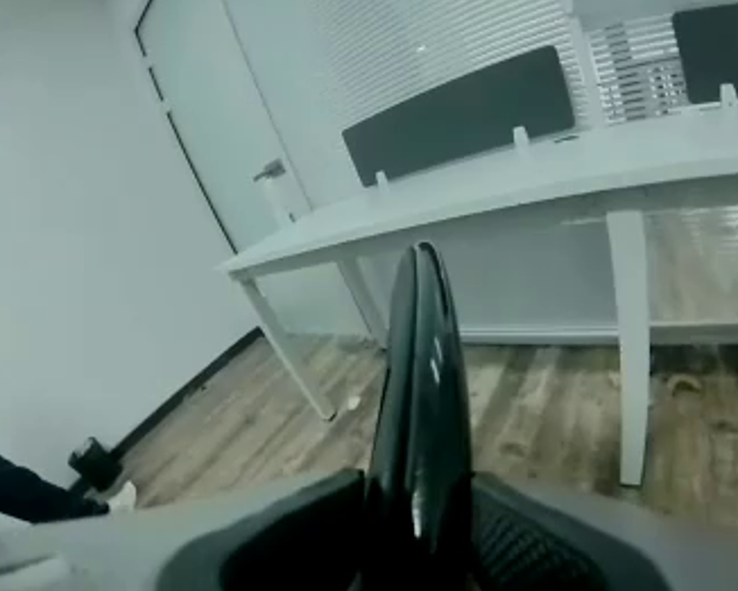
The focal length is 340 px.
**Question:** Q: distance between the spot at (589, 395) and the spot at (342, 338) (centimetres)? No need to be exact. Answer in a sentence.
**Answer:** The spot at (589, 395) and the spot at (342, 338) sit about 141 centimetres from each other.

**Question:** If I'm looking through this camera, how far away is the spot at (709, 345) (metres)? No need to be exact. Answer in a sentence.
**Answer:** The spot at (709, 345) is at a depth of 0.80 metres.

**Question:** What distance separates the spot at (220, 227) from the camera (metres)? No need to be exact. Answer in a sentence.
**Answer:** Along the camera's viewing axis, the spot at (220, 227) is 2.31 metres out.

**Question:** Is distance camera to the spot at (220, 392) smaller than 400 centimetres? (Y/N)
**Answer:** Y

